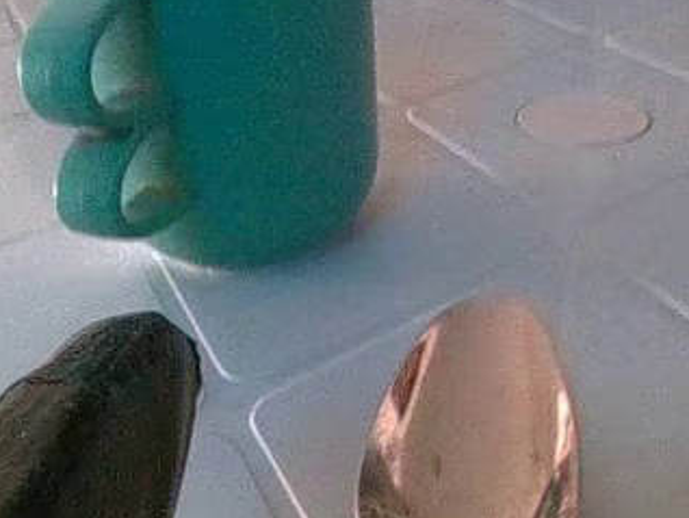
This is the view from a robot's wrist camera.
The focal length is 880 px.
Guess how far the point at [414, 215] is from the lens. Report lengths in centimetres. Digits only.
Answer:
25.8
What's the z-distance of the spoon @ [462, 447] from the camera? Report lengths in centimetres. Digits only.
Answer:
15.4
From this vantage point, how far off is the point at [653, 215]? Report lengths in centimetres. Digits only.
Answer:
25.0
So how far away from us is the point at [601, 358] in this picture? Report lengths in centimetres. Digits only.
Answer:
19.6
